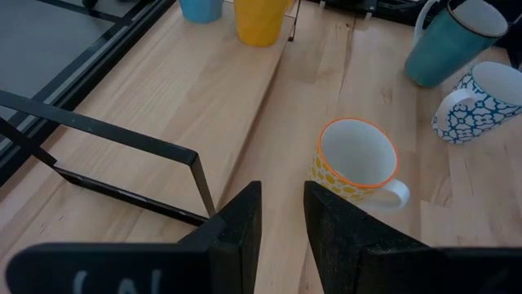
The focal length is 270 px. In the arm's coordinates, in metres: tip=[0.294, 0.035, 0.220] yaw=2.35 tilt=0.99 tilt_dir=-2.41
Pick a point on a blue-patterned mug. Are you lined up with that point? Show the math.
Blue-patterned mug: pixel (482, 103)
Spot straight below the gripper: (255, 289)
Gap right in the image ~ 0.291 m
Gap up in the image ~ 0.208 m
Image right, in the arm's axes = (cos(yaw), sin(yaw)) = (cos(2.35), sin(2.35)) = (-0.703, 0.711)
Image up, in the arm's axes = (-sin(yaw), cos(yaw)) = (-0.711, -0.703)
Move = gap right * image right + gap up * image up = 0.291 * (-0.703, 0.711) + 0.208 * (-0.711, -0.703) = (-0.352, 0.061) m
Target = tip + move = (0.294, 0.035) + (-0.352, 0.061) = (-0.058, 0.096) m
Length of the move = sqrt((-0.352)**2 + 0.061**2) = 0.357 m
Lined up (within 0.02 m)? 0.357 >= 0.02, so no
